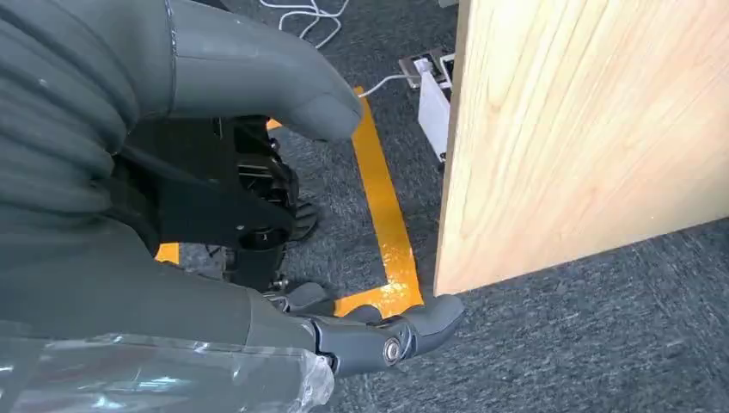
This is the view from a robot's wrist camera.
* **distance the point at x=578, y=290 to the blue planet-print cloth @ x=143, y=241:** No blue planet-print cloth in view
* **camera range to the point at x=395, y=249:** 30.4 inches
